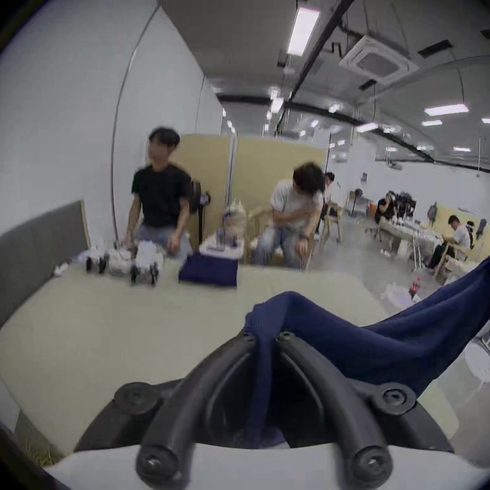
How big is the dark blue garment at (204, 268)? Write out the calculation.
Physical size ≈ 29.2 cm
Edge pixels: (182, 266), (236, 273)
Size in pixels = √((236 − 182)² + (273 − 266)²) = 54 px
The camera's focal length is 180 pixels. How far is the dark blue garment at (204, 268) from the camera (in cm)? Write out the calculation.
Depth = focal length × physical size ÷ size in pixels = 180 × 29.2 ÷ 54 = 97.3 cm
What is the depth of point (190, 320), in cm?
64.4
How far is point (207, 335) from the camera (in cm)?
59.5
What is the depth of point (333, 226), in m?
3.718
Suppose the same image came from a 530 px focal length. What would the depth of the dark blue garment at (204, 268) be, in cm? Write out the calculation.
Depth = focal length × physical size ÷ size in pixels = 530 × 29.2 ÷ 54 = 286.6 cm
